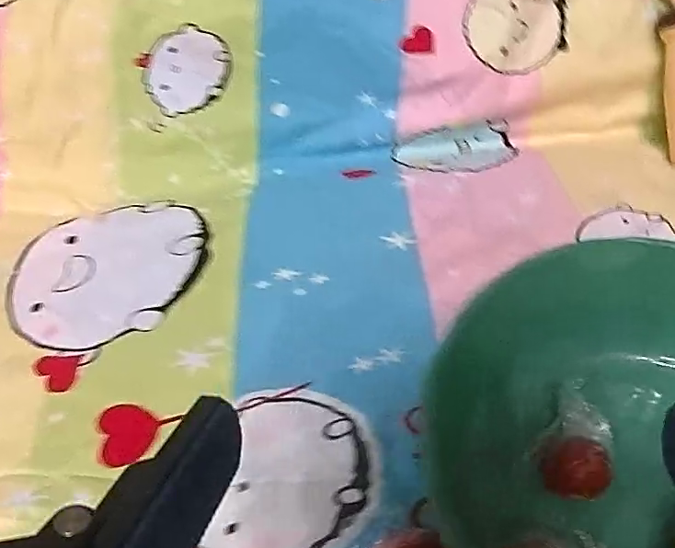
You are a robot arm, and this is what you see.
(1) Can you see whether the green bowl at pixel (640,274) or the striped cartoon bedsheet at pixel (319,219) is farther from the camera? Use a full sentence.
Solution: In terms of distance to the camera, between the green bowl at pixel (640,274) and the striped cartoon bedsheet at pixel (319,219) the larger belongs to the striped cartoon bedsheet.
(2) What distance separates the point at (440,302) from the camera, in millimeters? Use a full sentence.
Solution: Relative to the camera, the point at (440,302) sits at a depth of 337 mm.
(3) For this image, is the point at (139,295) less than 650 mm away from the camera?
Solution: Yes
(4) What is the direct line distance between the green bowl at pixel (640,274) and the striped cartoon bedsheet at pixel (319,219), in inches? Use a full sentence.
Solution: A straight line from the green bowl at pixel (640,274) to the striped cartoon bedsheet at pixel (319,219) would be 9.1 in long.
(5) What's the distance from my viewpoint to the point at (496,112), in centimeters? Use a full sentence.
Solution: The point at (496,112) appears at a camera distance of 45.0 cm.
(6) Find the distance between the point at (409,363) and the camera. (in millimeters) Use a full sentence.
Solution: In this image, the depth of the point at (409,363) is roughly 311 mm.
